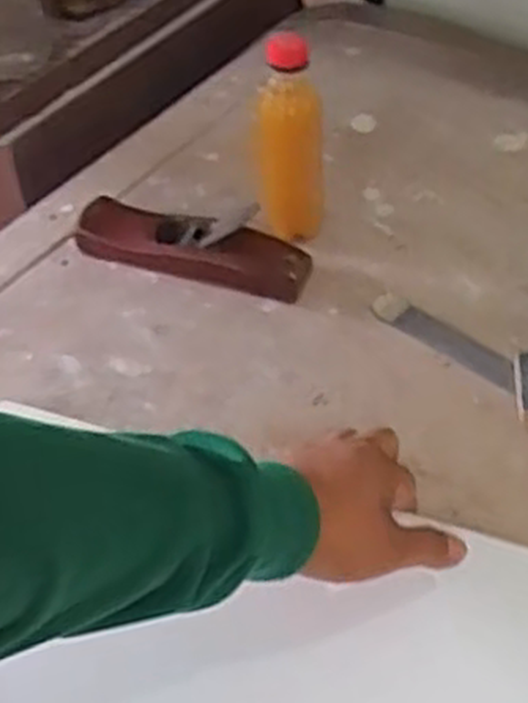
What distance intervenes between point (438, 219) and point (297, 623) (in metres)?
0.39

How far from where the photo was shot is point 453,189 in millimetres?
849

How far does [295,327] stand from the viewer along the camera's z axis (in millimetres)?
752

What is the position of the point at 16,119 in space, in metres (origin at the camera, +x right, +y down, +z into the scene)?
(-0.239, -0.227, 0.966)

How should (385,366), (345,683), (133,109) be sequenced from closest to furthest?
(345,683), (385,366), (133,109)

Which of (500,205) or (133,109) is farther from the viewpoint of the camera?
(133,109)

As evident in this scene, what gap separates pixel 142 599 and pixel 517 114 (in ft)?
2.18

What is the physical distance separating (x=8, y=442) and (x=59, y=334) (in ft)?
1.30

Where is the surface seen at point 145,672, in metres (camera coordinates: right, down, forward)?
(-0.064, 0.176, 0.566)

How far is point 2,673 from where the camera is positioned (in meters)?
0.56

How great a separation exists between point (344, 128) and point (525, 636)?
0.53 metres

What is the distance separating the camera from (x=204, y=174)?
0.90 m

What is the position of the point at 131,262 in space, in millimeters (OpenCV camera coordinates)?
(-108, -74, 821)

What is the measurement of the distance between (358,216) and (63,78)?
1.117ft

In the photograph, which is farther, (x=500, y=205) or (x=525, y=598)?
(x=500, y=205)

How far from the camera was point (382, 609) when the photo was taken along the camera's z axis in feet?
1.91

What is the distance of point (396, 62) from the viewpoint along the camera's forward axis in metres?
1.01

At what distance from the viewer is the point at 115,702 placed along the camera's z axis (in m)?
0.56

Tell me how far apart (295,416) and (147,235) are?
214mm

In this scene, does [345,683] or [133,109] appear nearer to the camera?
[345,683]

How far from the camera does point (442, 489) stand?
661 millimetres

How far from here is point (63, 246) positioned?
0.84 m

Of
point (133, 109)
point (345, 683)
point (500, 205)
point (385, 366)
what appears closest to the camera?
point (345, 683)
